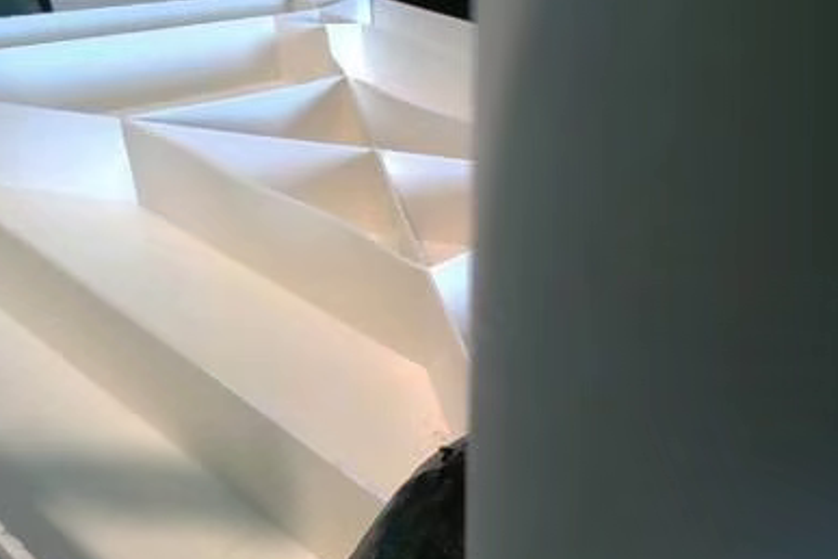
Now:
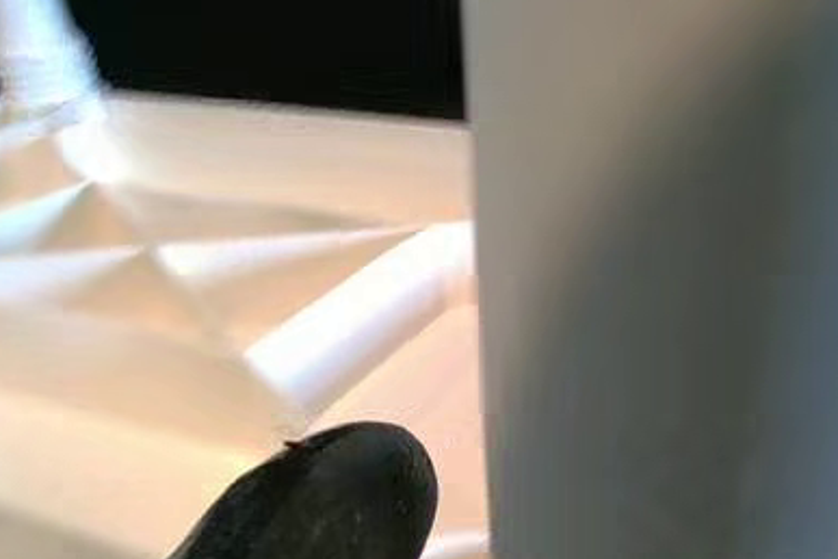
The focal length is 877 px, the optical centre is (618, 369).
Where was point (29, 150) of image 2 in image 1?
[303, 37]
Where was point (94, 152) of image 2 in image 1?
[353, 49]
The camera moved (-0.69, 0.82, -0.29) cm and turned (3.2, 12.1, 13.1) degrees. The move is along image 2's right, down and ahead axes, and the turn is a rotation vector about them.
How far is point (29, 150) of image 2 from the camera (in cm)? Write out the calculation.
Match in image 1: (303, 37)
Lens distortion: small
Without the rotation = (303, 37) rotated by (-3.2, -12.1, -13.1) degrees = (11, 166)
Shift in x = 11 - 29 = -18 px
Pixels from centre = 11 - 618 = -607 px
Depth = (focal length × move right - pixels from centre × move ahead) / shift = (877 × (-0.69) - (-607) × (-0.29)) / (-18) = (-605.13 - 176.03) / (-18) = -781.16 / (-18) = 43.4 cm
